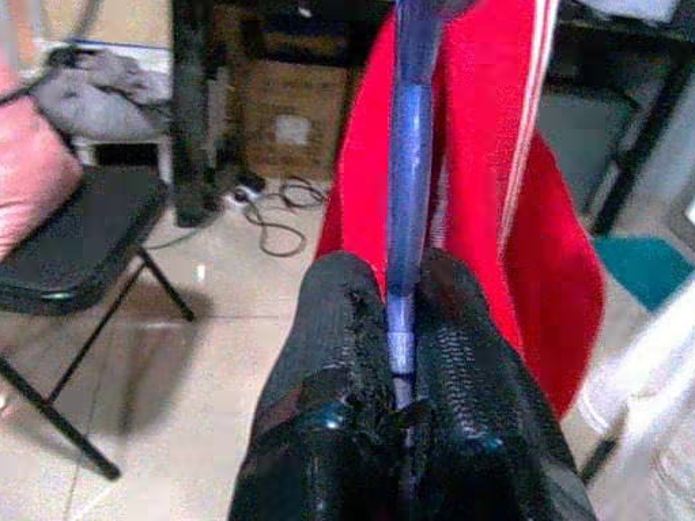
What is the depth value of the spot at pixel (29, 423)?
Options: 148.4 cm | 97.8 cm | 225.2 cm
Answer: 97.8 cm
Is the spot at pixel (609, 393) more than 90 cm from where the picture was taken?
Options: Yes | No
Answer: No
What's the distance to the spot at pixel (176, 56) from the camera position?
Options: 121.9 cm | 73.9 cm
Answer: 121.9 cm
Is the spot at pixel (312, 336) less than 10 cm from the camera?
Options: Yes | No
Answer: Yes
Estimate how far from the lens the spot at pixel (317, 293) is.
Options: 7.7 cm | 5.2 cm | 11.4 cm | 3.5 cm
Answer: 7.7 cm
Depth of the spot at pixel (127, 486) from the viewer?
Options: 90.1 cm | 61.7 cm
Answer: 90.1 cm
